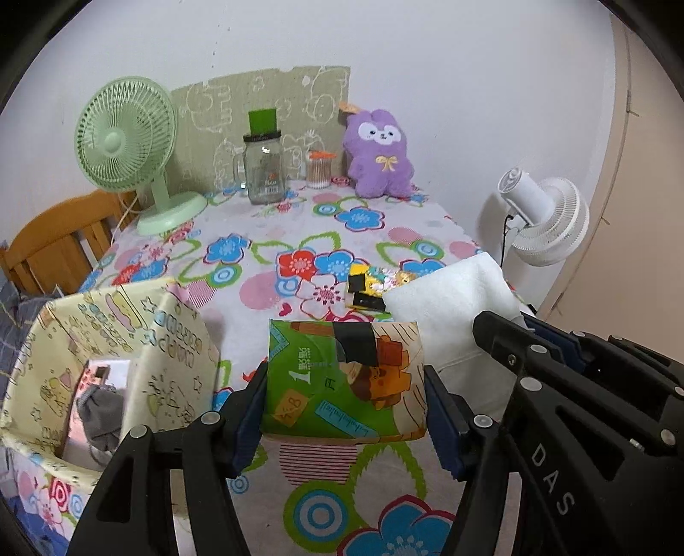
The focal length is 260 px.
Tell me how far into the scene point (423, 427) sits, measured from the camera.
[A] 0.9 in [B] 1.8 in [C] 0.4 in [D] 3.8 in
[D] 3.8 in
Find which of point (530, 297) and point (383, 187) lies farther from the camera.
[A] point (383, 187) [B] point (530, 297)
[B] point (530, 297)
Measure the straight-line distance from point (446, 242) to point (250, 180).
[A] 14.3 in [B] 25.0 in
[A] 14.3 in
